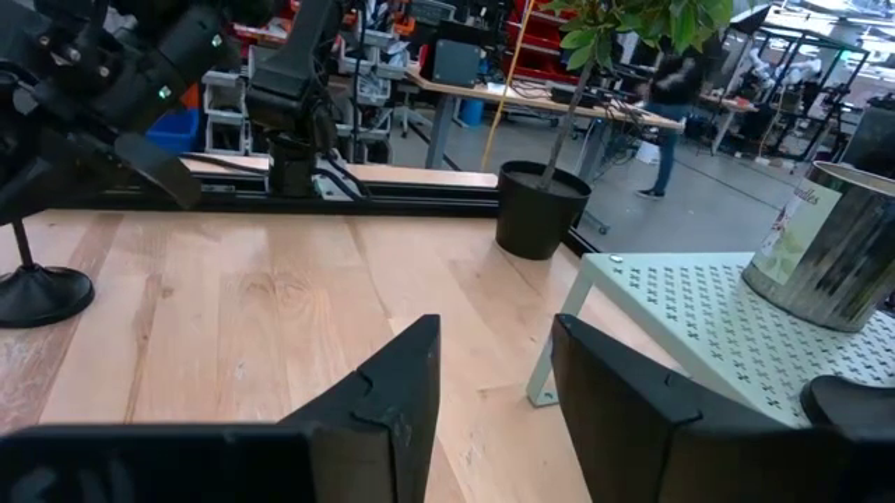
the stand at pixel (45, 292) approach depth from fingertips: 20.6cm
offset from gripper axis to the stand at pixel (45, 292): Left: 31.1cm / down: 8.7cm
